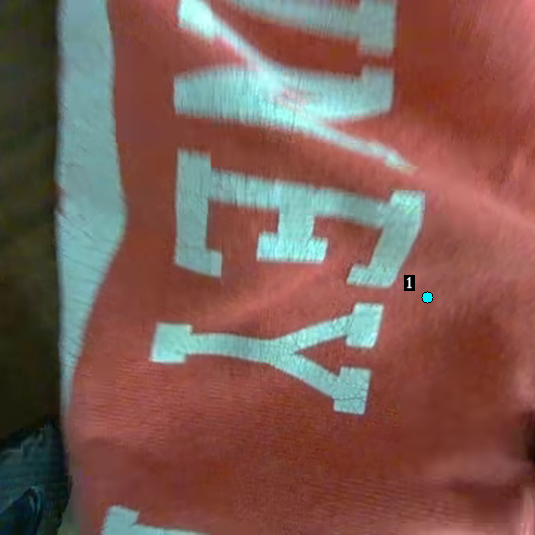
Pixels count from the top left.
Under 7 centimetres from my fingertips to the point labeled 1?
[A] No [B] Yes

B

